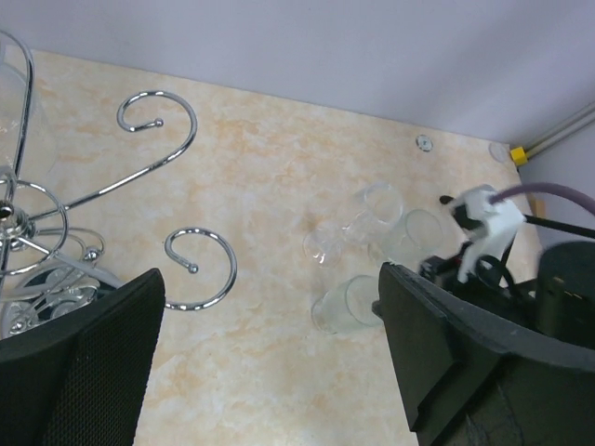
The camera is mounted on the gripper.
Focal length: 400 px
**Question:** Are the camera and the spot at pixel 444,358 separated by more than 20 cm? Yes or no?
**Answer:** no

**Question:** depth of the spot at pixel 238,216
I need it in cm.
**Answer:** I'd say 62.5 cm.

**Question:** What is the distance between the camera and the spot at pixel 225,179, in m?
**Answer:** Roughly 0.641 m.

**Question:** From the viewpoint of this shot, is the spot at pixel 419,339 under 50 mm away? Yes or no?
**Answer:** no

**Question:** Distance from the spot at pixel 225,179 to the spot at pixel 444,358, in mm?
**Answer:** They're about 574 mm apart.

